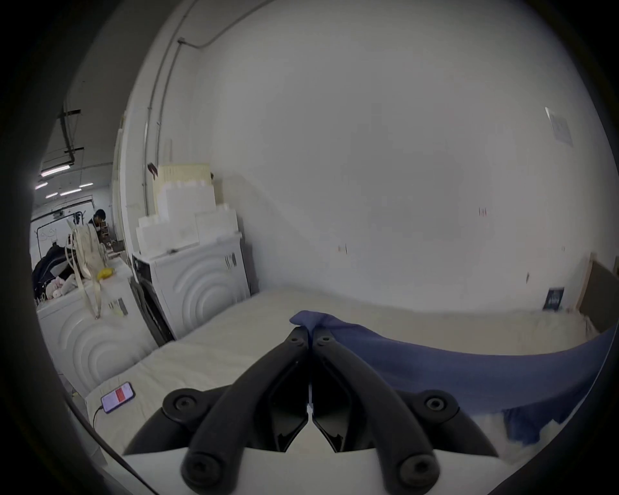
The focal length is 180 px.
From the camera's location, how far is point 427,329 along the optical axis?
1.926ft

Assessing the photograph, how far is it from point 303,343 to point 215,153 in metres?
1.560

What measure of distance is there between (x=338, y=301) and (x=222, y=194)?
1109 mm

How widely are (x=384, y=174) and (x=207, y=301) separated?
3.484 ft

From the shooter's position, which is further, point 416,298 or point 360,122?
point 416,298

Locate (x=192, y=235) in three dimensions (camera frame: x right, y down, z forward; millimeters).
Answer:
(-607, -65, 818)

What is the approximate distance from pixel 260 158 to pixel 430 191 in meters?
0.929

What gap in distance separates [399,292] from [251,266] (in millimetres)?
975

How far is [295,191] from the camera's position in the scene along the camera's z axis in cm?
93.5

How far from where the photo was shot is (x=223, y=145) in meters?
1.134

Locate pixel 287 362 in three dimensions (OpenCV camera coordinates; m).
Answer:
(-0.010, 0.051, 0.071)

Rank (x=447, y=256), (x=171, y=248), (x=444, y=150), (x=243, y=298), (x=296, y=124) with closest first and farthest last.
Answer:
(x=444, y=150) < (x=447, y=256) < (x=171, y=248) < (x=296, y=124) < (x=243, y=298)

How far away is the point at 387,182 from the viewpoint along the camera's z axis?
0.704m

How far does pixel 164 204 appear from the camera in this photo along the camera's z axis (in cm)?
68.3

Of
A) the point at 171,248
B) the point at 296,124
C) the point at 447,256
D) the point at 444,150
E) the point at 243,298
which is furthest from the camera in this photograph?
the point at 243,298

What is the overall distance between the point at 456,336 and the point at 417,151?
75.7 centimetres

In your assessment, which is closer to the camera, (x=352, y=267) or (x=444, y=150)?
(x=444, y=150)

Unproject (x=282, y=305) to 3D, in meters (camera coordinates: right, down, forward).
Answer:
(-0.134, 0.282, 0.868)

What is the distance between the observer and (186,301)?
73.6cm

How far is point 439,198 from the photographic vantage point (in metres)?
0.610

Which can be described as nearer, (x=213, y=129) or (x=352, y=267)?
(x=352, y=267)

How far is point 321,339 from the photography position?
0.090 metres

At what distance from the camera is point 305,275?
1041 millimetres
